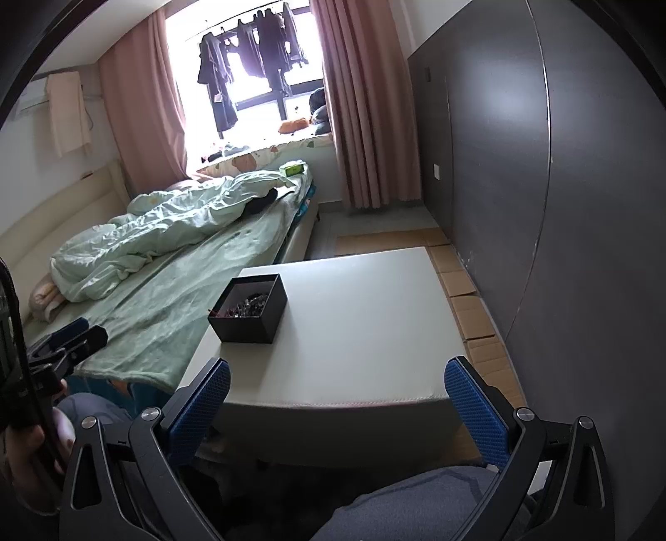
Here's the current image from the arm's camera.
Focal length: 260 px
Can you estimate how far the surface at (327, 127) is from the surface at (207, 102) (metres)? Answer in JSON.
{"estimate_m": 1.66}
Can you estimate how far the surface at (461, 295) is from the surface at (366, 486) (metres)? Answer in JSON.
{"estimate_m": 0.83}
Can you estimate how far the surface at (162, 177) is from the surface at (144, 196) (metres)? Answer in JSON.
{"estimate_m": 0.59}
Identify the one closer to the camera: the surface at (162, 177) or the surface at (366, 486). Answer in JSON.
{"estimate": "surface at (366, 486)"}
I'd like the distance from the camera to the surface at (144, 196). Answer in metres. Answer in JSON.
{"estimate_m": 1.30}
